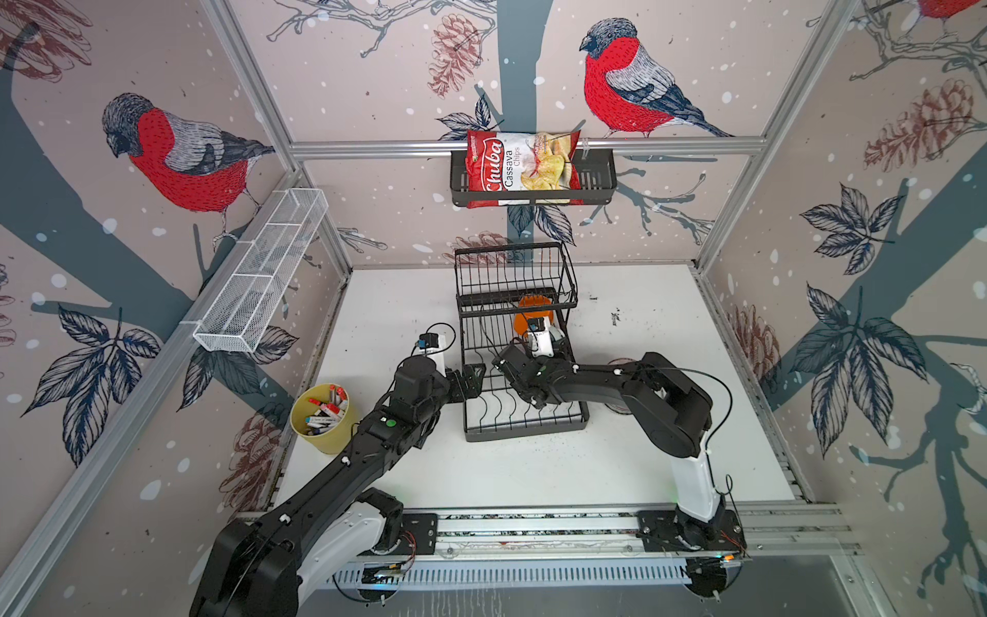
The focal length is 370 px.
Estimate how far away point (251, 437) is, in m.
0.82
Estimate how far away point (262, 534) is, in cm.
42.5
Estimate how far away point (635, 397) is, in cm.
51.3
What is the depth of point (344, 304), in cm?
115.5
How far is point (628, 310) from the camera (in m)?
1.11
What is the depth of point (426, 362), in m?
0.66
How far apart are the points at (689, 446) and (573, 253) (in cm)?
81.9
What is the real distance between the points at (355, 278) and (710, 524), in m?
1.12
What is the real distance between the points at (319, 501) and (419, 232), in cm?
84.4
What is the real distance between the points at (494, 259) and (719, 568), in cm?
96.4
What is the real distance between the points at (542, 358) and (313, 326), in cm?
73.6
